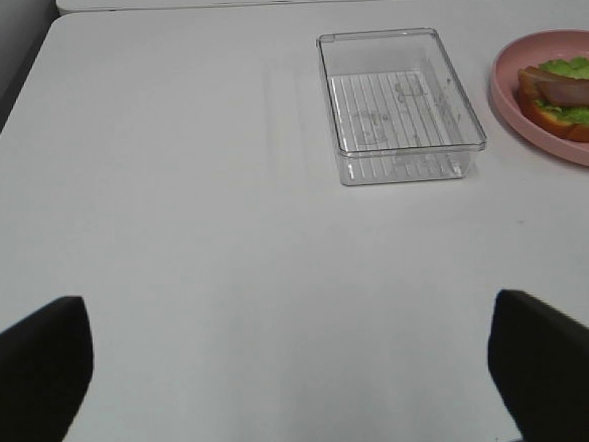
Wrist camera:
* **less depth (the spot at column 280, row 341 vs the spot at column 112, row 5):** the spot at column 280, row 341
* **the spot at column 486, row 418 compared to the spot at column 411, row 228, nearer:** the spot at column 486, row 418
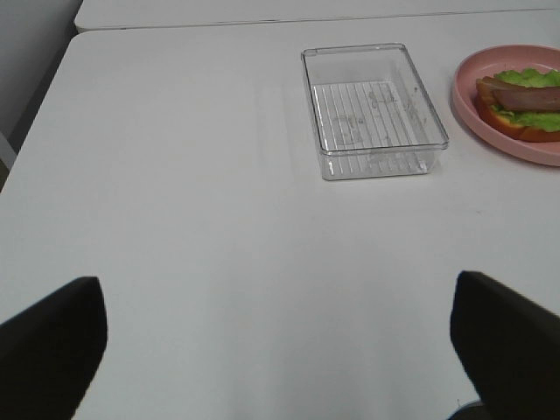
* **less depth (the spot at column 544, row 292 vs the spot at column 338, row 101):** the spot at column 544, row 292
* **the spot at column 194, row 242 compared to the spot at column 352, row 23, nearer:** the spot at column 194, row 242
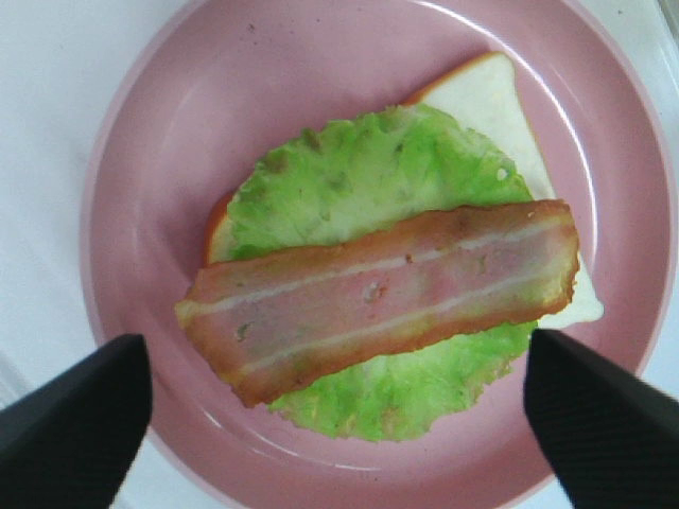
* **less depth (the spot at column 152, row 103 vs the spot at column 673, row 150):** the spot at column 152, row 103
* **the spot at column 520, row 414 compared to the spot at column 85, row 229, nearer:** the spot at column 85, row 229
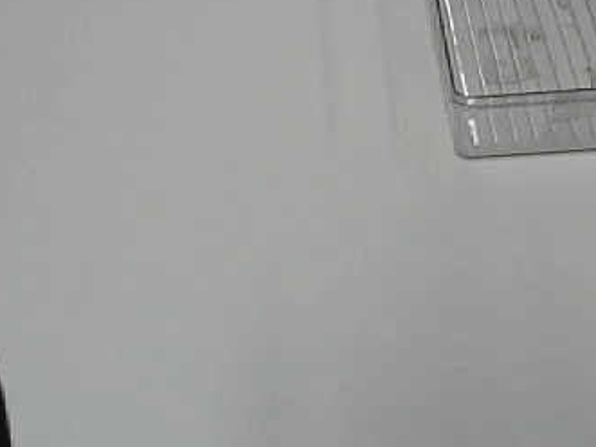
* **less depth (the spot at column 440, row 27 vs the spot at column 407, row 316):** the spot at column 407, row 316
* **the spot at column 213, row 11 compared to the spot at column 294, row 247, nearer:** the spot at column 294, row 247
